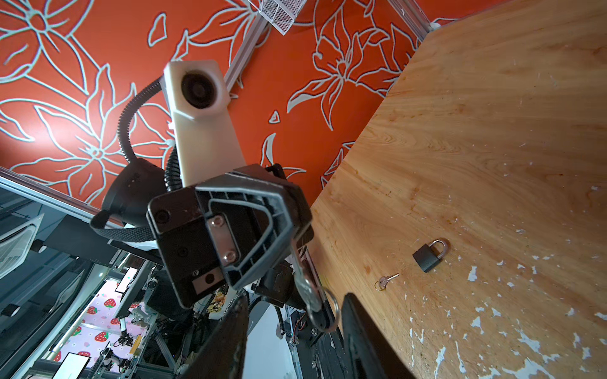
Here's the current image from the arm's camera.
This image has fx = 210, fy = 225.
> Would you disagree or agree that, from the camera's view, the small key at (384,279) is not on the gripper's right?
disagree
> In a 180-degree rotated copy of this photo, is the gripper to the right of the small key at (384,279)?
yes
